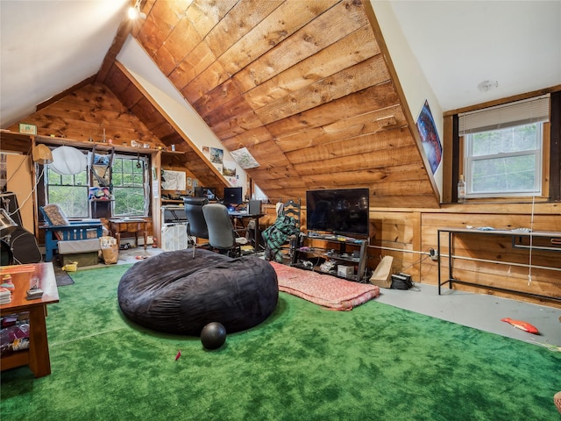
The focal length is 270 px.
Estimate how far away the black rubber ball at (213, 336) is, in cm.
174.2
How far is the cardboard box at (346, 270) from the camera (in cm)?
332.2
